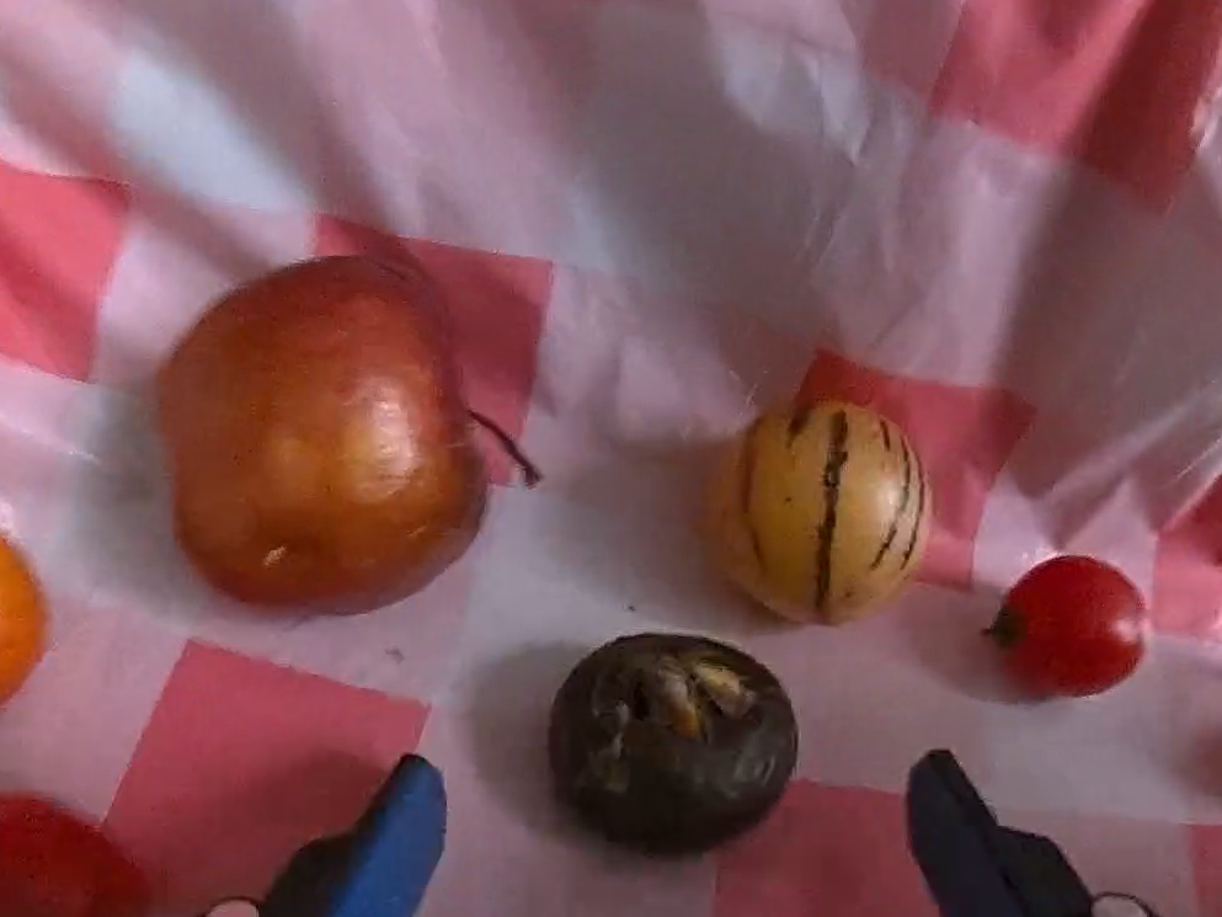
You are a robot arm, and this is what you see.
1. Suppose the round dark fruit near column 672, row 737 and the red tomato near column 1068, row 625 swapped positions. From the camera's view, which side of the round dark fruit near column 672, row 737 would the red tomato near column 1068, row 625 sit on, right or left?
left
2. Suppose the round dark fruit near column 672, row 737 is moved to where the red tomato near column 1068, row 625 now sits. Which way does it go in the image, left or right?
right
